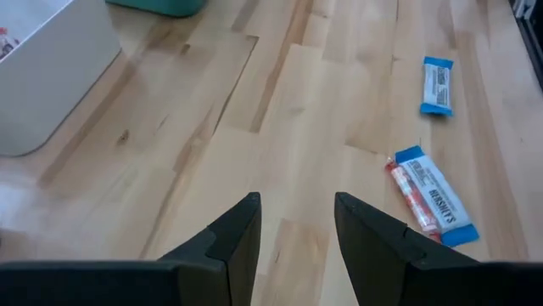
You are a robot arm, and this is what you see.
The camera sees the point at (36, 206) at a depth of 23.2 centimetres.
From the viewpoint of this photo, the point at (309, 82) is 32.6 centimetres away.
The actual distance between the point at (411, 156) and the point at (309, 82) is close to 14.0 centimetres.
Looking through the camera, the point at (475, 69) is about 35.3 centimetres away.
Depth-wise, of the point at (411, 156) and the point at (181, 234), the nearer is the point at (181, 234).
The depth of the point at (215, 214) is 23.6 centimetres.
